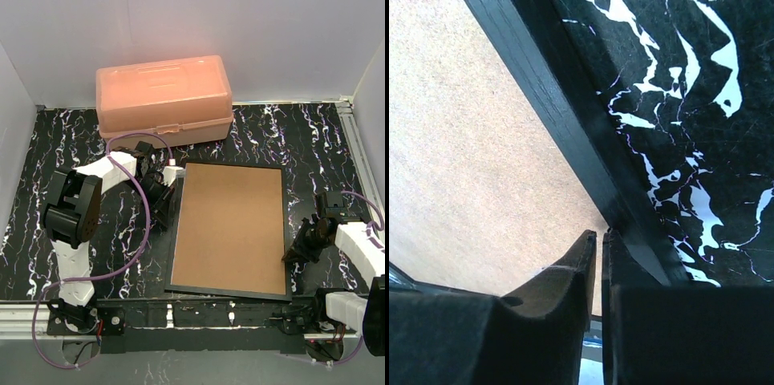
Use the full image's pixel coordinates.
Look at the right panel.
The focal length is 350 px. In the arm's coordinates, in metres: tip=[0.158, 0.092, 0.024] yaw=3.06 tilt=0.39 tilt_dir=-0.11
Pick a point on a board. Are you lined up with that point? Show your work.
Board: pixel (396, 136)
Going straight down, the gripper lands at: (606, 220)
Gap right in the picture ≈ -0.110 m
Gap up in the picture ≈ 0.016 m
Picture right, in the arm's axes = (cos(yaw), sin(yaw)) = (cos(3.06), sin(3.06)) = (-0.997, 0.082)
Picture up, in the arm's axes = (-sin(yaw), cos(yaw)) = (-0.082, -0.997)
Move = gap right × picture right + gap up × picture up = -0.110 × (-0.997, 0.082) + 0.016 × (-0.082, -0.997) = (0.108, -0.025) m
Target = tip + move = (0.158, 0.092) + (0.108, -0.025) = (0.266, 0.067) m
Distance to move = √(0.108² + (-0.025)²) = 0.111 m
Lined up (within 0.02 m)? 0.111 ≥ 0.02, so no
